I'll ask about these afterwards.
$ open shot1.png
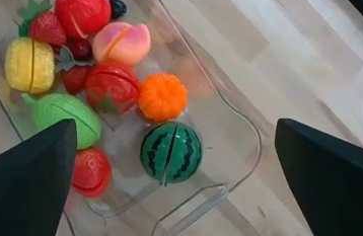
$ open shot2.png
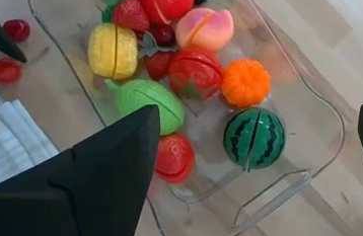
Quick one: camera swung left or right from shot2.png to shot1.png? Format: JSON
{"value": "right"}
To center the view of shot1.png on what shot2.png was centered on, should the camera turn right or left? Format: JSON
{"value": "left"}
